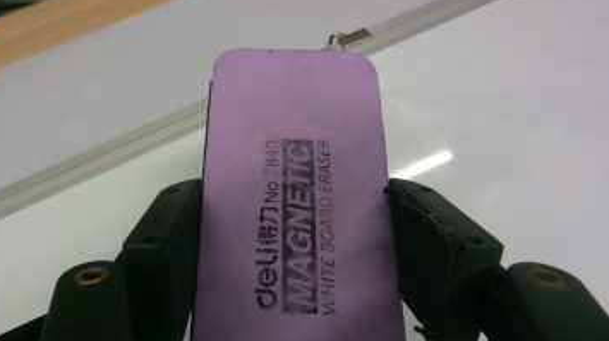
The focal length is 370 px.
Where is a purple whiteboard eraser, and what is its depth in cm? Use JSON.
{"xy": [297, 338], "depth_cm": 7.8}
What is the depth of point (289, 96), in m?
0.10
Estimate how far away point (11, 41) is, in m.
0.29
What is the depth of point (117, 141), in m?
0.20
